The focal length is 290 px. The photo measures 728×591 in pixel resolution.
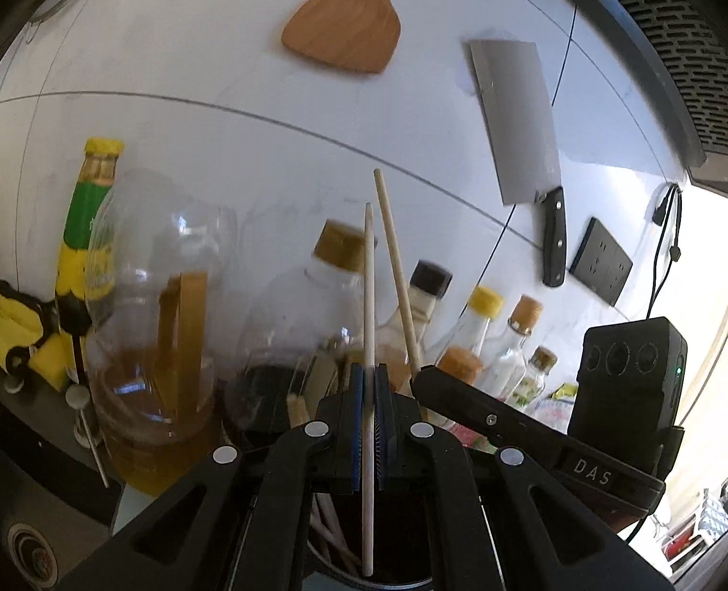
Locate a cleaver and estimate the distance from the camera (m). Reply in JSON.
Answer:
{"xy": [520, 128], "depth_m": 0.230}

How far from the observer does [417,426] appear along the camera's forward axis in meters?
0.08

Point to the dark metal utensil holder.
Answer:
(391, 582)

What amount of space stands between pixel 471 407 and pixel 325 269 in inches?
4.19

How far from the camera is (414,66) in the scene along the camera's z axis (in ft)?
0.66

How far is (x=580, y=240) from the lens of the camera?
310 mm

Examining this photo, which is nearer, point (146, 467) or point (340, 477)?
point (340, 477)

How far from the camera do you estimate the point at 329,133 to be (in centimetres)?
21.8

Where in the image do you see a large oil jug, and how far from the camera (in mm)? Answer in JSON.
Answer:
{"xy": [148, 332], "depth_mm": 171}

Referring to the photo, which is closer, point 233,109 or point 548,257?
point 233,109

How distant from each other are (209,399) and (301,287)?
11.4 cm

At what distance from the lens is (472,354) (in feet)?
0.73

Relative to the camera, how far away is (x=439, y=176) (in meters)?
0.25

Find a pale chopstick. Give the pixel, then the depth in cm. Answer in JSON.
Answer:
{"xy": [368, 285], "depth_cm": 14.7}

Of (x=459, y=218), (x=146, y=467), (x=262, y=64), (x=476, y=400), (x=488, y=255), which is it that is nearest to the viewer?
(x=476, y=400)

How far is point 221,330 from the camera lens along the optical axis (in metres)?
0.27

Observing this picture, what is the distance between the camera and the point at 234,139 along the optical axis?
0.20 metres

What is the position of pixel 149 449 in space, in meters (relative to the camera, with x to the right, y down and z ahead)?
(-0.158, 0.112, 0.150)

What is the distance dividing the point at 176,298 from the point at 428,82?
10.32 inches

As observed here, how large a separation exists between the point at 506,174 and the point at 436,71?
12.4cm

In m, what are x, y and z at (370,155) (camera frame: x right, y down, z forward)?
(0.005, -0.121, 0.232)
